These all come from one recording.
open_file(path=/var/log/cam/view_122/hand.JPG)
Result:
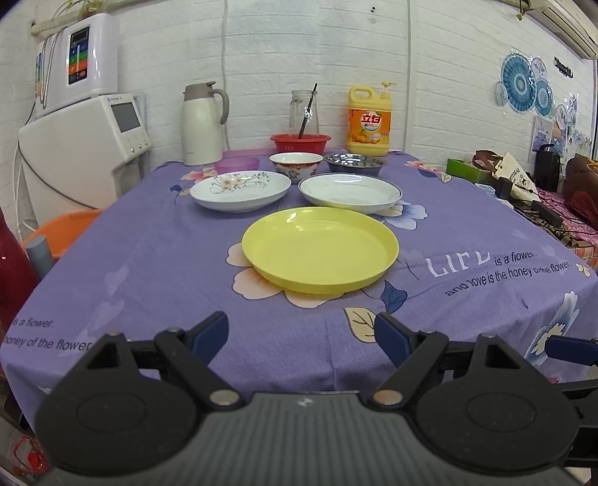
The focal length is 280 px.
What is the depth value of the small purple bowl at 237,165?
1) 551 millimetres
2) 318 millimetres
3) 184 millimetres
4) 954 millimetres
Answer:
1)
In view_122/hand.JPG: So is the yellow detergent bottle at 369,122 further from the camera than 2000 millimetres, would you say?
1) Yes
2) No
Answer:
2)
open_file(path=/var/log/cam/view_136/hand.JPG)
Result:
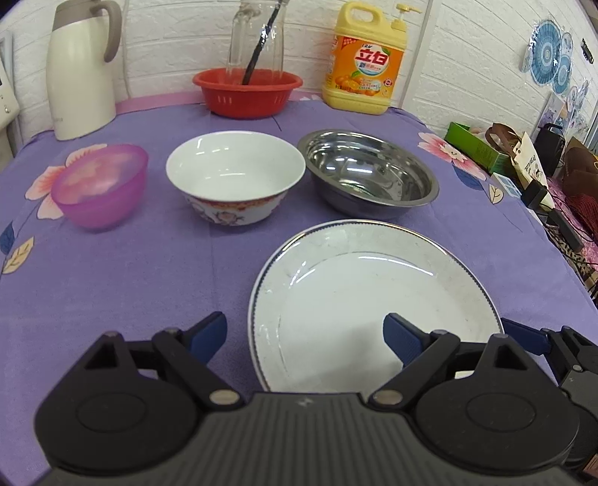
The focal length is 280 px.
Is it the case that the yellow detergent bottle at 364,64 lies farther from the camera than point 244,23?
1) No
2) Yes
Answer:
2)
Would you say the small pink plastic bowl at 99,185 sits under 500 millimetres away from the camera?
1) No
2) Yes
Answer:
2)
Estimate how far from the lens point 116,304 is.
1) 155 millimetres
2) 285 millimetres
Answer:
1)
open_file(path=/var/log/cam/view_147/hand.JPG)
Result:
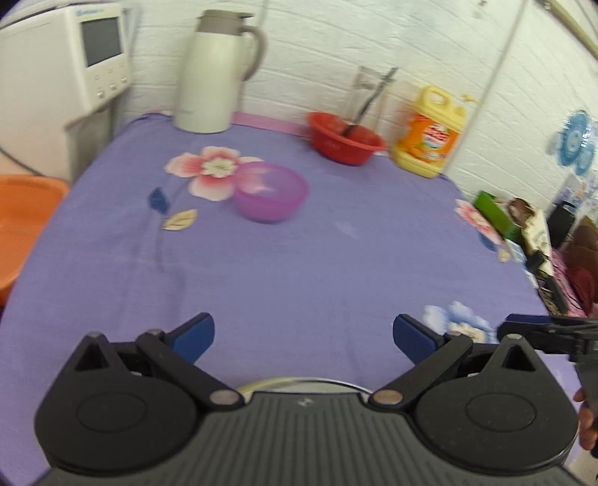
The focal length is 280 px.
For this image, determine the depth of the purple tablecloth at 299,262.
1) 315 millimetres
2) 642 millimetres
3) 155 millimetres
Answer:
1)
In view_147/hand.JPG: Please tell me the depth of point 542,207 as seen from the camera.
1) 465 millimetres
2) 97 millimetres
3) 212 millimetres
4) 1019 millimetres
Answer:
4)
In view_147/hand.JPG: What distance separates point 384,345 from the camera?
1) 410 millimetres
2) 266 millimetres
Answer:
2)
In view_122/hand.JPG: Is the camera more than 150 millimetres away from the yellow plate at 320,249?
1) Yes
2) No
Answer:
1)
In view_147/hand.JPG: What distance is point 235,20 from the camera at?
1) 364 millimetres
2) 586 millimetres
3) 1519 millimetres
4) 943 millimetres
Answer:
1)
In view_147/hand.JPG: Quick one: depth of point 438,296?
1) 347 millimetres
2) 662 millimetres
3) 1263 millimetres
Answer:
1)
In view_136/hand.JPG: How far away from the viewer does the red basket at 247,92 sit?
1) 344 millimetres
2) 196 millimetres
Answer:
1)
